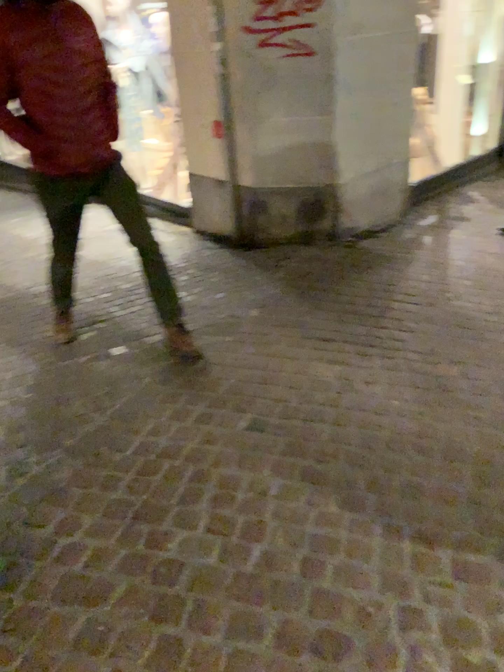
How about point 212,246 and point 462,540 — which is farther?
point 212,246

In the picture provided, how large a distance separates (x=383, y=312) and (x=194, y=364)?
108 cm

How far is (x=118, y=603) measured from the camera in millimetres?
1451

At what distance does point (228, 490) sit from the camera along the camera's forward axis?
1822 mm

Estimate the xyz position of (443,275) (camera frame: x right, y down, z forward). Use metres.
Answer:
(1.19, -0.33, 3.40)

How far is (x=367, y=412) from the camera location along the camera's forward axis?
217 cm

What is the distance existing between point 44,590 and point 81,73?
1.94 metres

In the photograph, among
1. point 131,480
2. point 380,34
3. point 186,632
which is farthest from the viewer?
point 380,34

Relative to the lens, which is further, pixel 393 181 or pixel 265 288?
pixel 393 181

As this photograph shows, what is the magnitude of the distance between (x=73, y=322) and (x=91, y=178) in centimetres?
101

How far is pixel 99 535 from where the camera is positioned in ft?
5.49

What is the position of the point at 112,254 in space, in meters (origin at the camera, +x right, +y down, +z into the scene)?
(-1.14, -0.61, 4.56)

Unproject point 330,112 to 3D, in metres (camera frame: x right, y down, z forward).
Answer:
(0.53, -1.42, 3.63)

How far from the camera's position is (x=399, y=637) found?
1.33 meters

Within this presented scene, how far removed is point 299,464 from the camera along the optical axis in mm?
1927

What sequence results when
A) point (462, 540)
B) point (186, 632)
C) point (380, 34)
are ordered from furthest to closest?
1. point (380, 34)
2. point (462, 540)
3. point (186, 632)

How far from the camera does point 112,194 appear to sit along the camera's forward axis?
2602mm

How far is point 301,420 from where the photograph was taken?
216cm

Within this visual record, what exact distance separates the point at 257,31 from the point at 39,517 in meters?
3.16

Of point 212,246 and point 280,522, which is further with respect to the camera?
point 212,246

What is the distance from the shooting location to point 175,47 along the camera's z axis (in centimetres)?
413

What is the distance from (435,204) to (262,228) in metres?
1.80

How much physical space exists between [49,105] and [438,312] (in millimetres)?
2110
